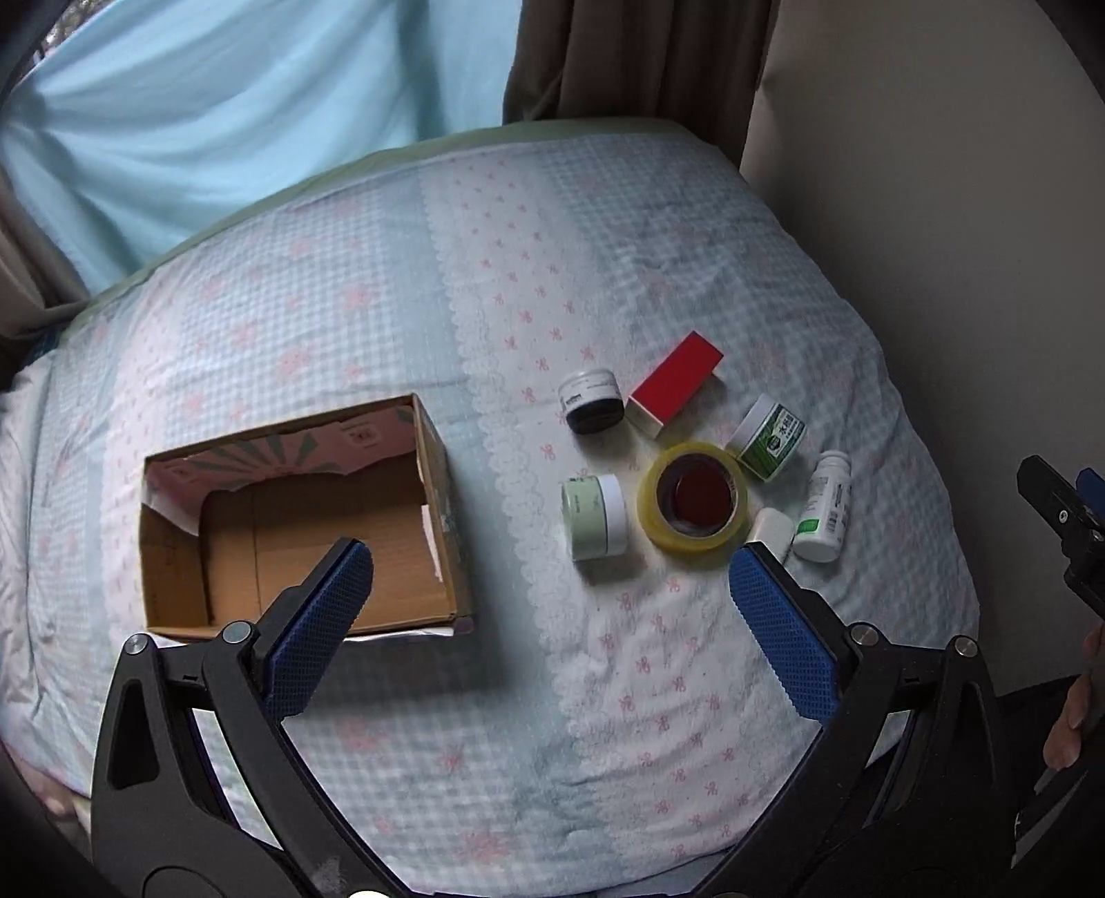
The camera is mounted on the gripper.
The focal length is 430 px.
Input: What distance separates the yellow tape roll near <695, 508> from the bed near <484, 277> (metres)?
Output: ~0.340 m
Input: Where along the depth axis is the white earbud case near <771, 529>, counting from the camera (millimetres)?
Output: Maybe 349 mm.
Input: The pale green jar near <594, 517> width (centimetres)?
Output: It measures about 4.8 cm.
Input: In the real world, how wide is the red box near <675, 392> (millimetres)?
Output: My estimate is 45 mm.
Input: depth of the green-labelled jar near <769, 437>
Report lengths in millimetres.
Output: Roughly 339 mm.
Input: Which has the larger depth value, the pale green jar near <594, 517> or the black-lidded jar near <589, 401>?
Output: I'd go with the black-lidded jar.
